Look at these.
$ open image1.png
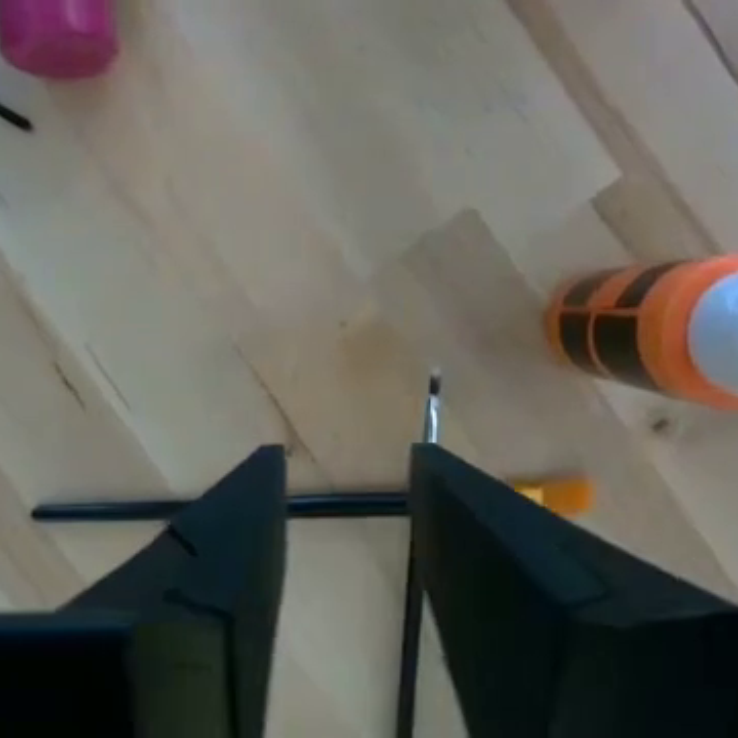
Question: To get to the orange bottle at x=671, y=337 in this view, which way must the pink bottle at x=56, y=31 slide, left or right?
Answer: right

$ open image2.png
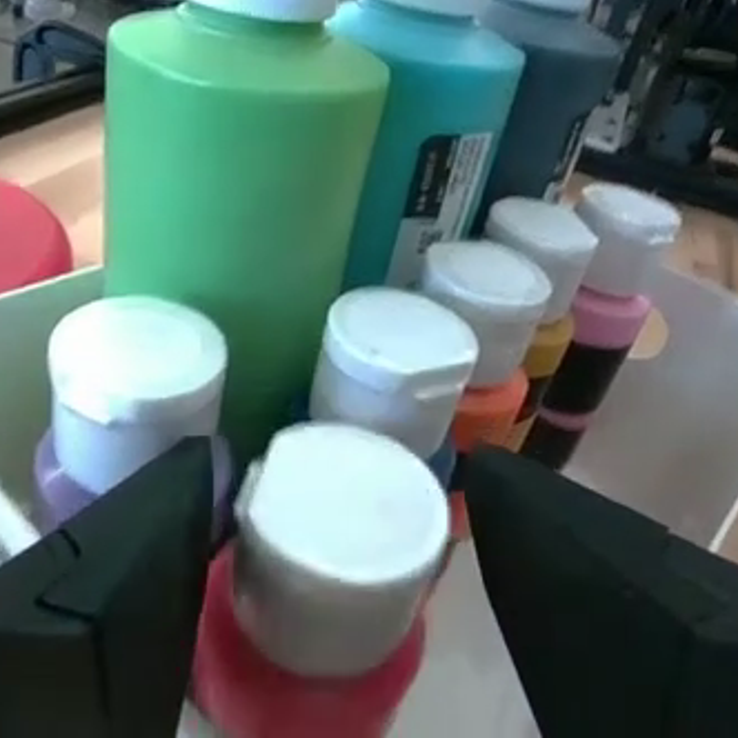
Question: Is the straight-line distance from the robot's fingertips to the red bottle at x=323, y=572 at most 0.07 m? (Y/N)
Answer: Y

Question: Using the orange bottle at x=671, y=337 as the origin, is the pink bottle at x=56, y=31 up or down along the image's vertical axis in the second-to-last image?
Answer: up

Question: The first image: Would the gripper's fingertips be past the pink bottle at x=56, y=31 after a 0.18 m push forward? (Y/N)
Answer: Y

